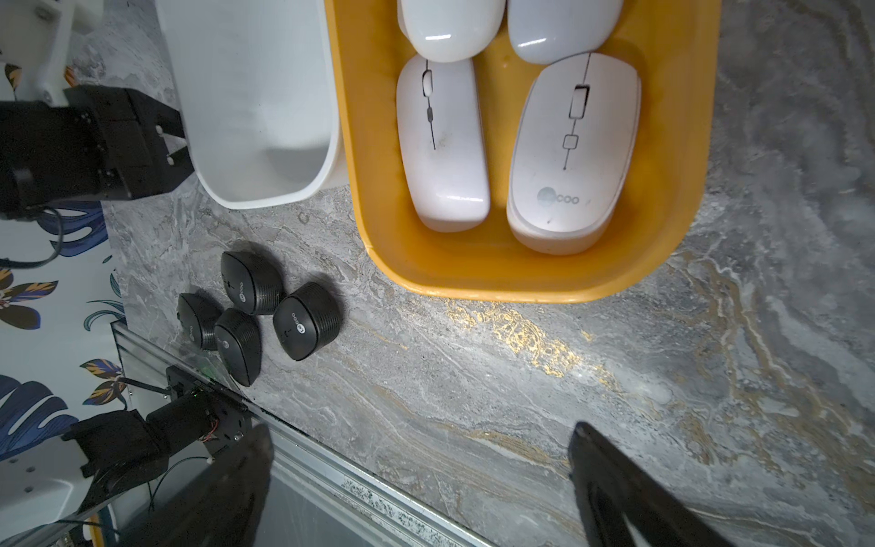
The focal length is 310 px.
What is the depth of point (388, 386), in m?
0.293
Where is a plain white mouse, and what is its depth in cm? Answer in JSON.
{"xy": [554, 29], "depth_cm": 15.6}
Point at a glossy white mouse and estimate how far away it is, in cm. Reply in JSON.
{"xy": [439, 107], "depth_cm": 18.4}
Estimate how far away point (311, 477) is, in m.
0.383
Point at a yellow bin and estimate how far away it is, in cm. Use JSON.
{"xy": [475, 265], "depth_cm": 20.1}
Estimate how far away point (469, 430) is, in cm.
26.1
